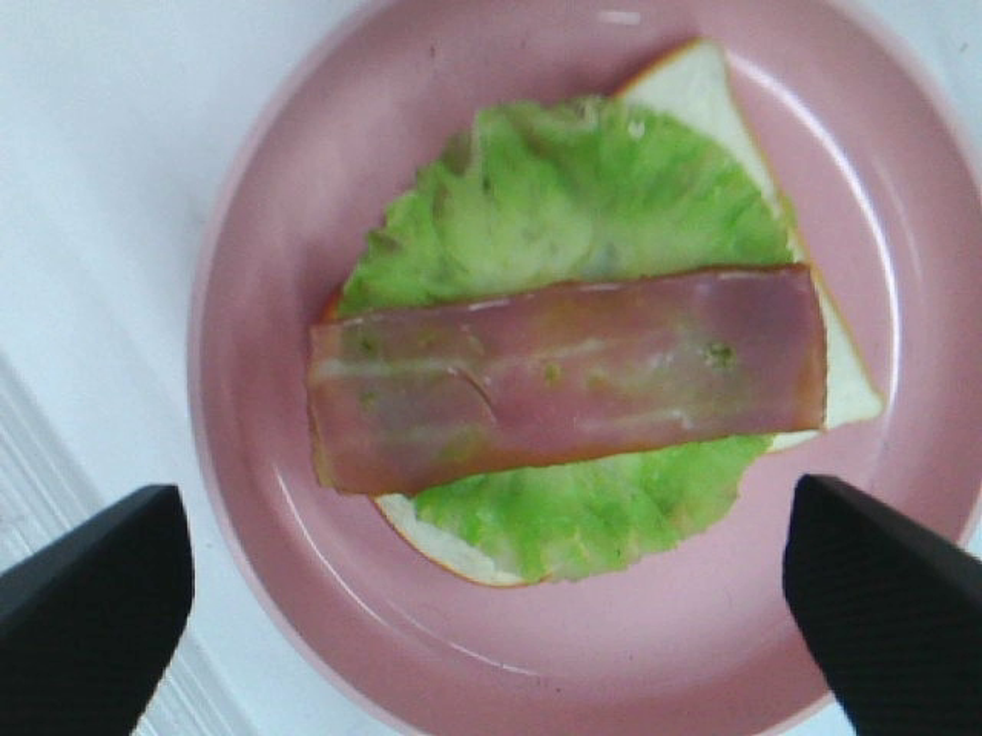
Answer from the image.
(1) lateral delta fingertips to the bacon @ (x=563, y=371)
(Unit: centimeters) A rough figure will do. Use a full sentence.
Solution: The off-center distance of the bacon @ (x=563, y=371) from the gripper centerline is 2 centimeters to the right.
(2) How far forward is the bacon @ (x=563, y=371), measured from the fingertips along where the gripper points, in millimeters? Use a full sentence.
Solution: Along where the gripper points, the separation between its tips and the bacon @ (x=563, y=371) is 64 millimeters.
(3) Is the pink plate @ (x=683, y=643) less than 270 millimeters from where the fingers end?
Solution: Yes.
